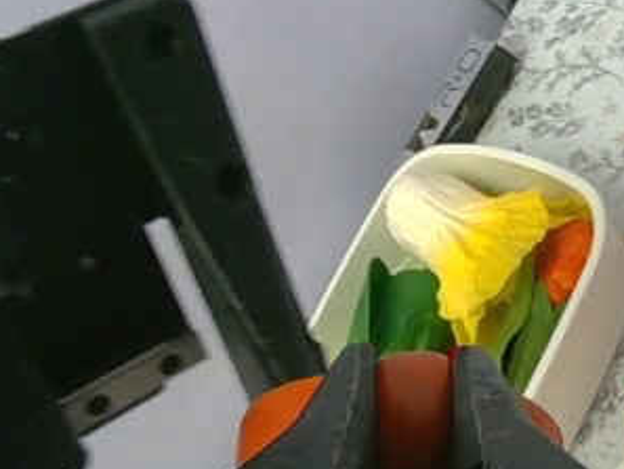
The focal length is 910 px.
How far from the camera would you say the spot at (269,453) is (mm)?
99 millimeters

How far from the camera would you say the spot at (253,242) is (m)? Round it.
0.19 meters

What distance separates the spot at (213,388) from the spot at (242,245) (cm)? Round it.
72 centimeters

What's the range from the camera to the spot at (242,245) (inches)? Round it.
8 inches

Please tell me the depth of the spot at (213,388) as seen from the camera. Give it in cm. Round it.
89 centimeters

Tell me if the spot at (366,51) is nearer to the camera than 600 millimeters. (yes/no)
no

